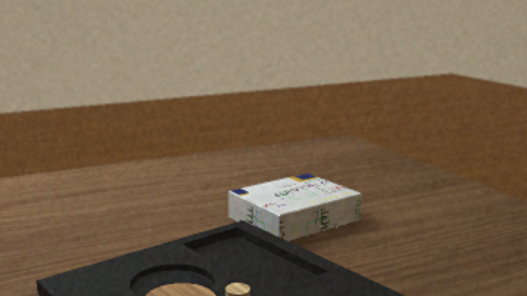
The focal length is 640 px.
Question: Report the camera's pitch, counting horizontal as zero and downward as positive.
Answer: About 15°.

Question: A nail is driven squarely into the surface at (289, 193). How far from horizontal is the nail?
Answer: About 90°.

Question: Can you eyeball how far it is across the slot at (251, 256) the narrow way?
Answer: About 5 cm.

